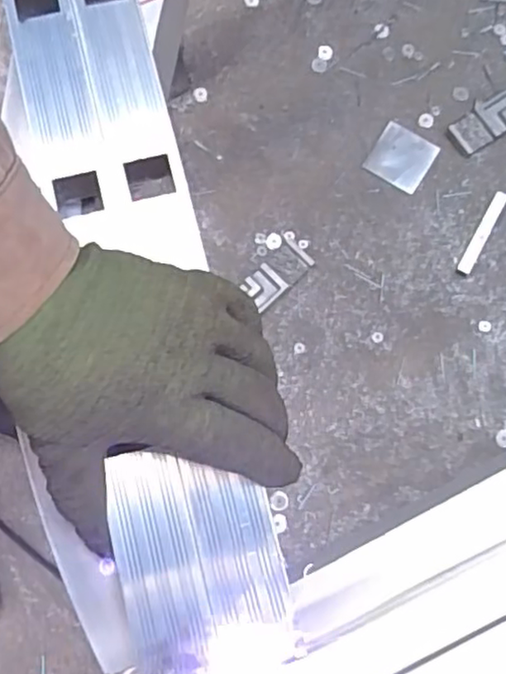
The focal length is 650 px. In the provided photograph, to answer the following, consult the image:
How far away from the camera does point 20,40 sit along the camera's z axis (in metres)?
0.398

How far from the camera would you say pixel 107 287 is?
0.303 metres

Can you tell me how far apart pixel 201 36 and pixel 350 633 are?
3.646 ft

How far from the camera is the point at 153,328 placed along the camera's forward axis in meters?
0.298

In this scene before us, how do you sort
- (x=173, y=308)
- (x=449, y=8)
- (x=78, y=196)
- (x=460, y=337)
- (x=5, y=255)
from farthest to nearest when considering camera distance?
1. (x=449, y=8)
2. (x=460, y=337)
3. (x=78, y=196)
4. (x=173, y=308)
5. (x=5, y=255)

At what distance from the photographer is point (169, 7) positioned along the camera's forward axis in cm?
124.2

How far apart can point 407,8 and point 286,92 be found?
290 mm

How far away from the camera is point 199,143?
3.743 feet

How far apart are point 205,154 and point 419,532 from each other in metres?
0.906

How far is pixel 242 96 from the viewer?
3.783ft

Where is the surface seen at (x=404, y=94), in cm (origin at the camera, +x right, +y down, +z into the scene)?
(27.0, -43.0, 115.2)

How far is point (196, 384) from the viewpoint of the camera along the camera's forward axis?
0.297 m

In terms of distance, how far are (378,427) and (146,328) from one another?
0.764 meters

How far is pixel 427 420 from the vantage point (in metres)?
1.011

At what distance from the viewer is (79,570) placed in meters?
0.353

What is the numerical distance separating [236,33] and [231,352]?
1.032 m

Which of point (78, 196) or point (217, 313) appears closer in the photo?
point (217, 313)

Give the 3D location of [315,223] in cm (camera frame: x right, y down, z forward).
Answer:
(10.6, -19.2, 110.0)

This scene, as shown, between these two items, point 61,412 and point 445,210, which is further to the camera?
point 445,210

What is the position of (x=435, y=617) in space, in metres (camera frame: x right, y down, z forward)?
(0.091, 0.140, 0.324)

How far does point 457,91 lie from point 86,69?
92.5cm

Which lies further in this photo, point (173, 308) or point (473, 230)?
point (473, 230)

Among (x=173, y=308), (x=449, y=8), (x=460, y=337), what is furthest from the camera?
(x=449, y=8)
